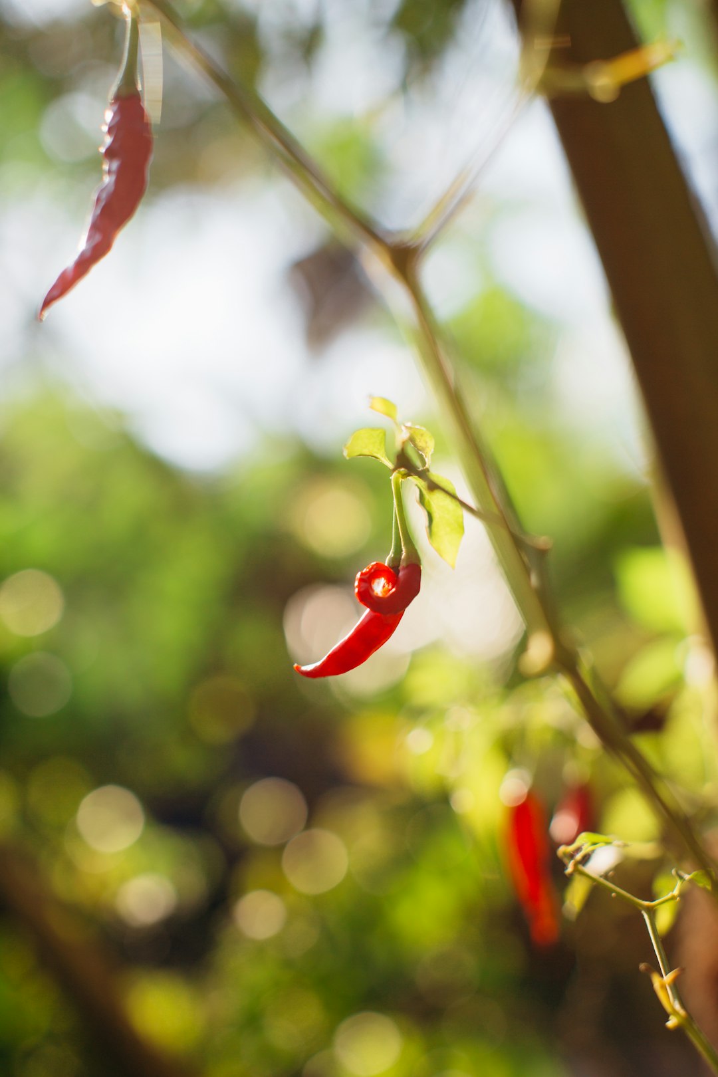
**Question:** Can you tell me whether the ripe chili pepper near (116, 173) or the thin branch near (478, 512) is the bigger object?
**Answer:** It'd be the ripe chili pepper.

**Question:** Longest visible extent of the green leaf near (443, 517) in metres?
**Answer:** Maybe 0.024 m.

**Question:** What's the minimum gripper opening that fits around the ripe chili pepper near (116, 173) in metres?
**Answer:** Just about 0.012 m.

